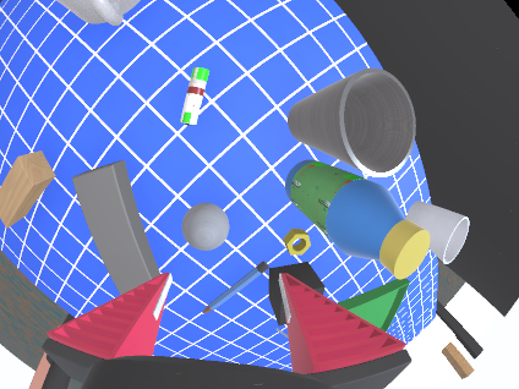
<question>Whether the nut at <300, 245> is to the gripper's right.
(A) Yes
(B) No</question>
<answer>A</answer>
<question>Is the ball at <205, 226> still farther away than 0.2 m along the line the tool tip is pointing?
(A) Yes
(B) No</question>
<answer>B</answer>
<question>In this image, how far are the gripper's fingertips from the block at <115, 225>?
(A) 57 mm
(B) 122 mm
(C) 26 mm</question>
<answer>B</answer>
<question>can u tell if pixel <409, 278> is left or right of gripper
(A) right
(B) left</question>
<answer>A</answer>
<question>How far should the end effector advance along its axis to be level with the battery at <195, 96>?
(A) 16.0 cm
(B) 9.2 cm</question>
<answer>B</answer>
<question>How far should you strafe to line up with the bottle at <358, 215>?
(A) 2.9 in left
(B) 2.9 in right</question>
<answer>B</answer>
